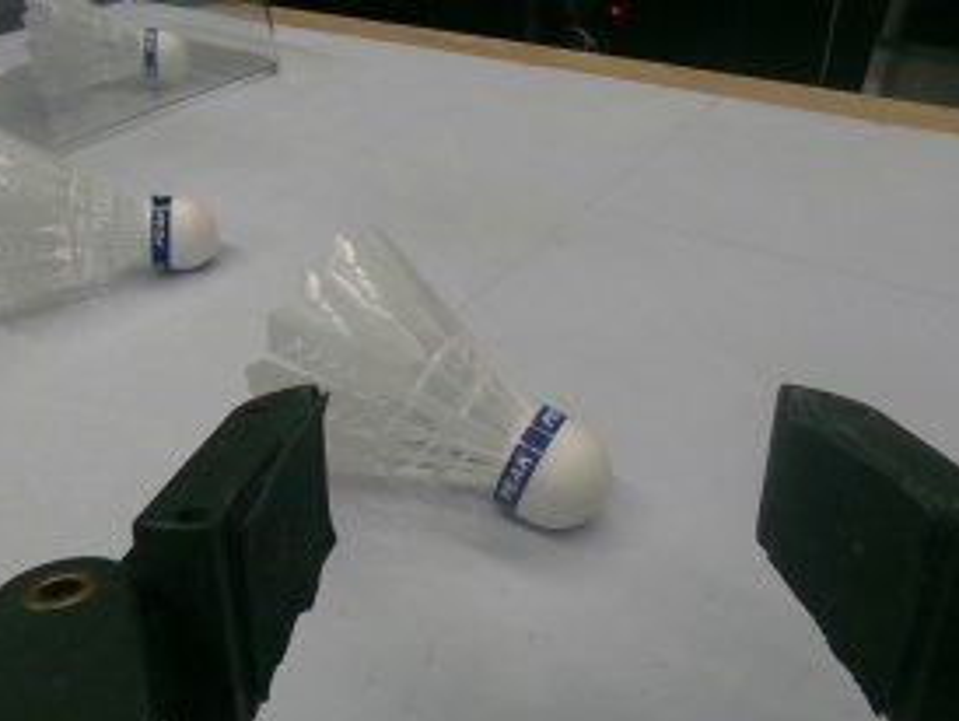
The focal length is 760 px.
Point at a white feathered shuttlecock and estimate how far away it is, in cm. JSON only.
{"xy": [92, 47], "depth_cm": 36.3}
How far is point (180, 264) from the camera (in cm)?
27.1
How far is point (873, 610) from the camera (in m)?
0.081
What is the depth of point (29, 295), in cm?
25.6
